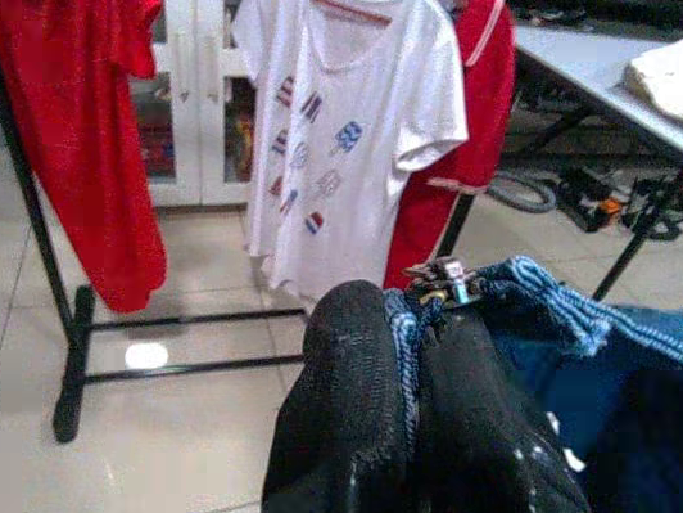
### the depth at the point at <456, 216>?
approximately 38.4 inches

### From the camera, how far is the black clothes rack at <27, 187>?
approximately 30.0 inches

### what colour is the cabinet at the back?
the cabinet at the back is white.

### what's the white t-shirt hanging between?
the white t-shirt is hanging between two red garments.

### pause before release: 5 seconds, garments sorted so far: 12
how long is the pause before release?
the pause before release is 5 seconds.

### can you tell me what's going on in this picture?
a black gripper holds a piece of blue fabric in front of a rack of hanging clothes, with a cabinet and a table behind on a tiled floor.

